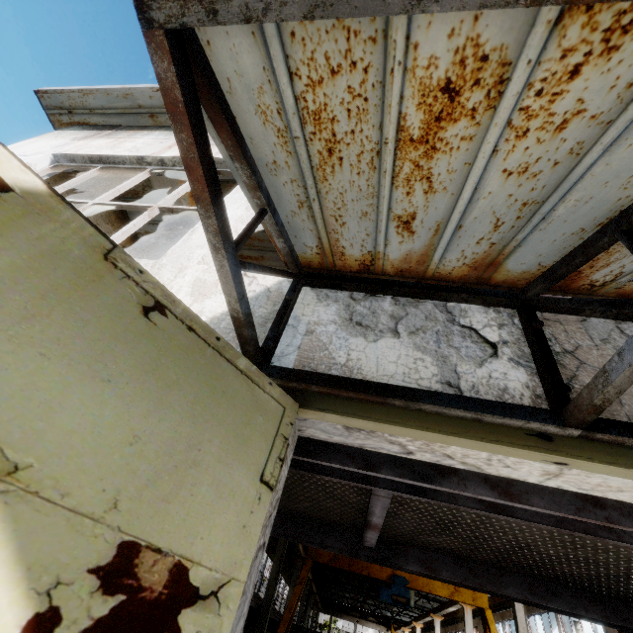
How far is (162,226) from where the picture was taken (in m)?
8.13

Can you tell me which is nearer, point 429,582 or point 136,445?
point 136,445

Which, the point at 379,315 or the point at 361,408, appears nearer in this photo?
the point at 361,408

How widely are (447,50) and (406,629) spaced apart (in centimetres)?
6036

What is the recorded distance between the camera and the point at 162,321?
3.67 ft

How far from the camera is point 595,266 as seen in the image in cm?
159

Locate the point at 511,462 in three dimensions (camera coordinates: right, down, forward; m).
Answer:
(0.91, 0.68, 1.47)

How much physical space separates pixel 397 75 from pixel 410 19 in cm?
13

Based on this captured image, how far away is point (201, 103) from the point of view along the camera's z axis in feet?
3.24

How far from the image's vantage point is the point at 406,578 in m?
16.7

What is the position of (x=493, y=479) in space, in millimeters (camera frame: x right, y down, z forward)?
(945, 870, 1693)

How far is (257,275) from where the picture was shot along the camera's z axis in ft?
7.92

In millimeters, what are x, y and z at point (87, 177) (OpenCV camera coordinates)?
(-3513, -2132, 4855)

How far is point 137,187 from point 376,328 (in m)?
7.89

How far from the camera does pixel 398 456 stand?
5.91 ft

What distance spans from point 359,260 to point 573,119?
1203mm

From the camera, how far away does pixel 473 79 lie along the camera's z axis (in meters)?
0.84

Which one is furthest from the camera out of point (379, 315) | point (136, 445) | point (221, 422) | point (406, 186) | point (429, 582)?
point (429, 582)

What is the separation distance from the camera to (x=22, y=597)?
0.67 metres

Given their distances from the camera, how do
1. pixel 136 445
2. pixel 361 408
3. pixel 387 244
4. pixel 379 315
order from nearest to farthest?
pixel 136 445 → pixel 361 408 → pixel 387 244 → pixel 379 315

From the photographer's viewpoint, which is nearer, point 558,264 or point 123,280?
point 123,280

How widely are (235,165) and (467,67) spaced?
82 cm

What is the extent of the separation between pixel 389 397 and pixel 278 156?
1.15 m
